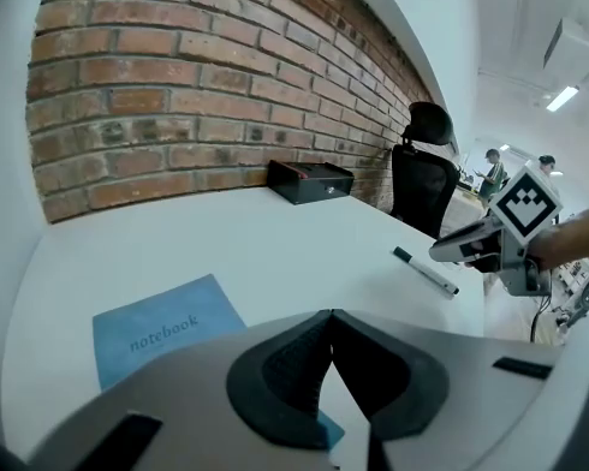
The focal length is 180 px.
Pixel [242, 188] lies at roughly 19.5 in from the camera.
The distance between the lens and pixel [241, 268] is 10.0 in.
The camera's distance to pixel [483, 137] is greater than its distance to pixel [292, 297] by 81.9 in.
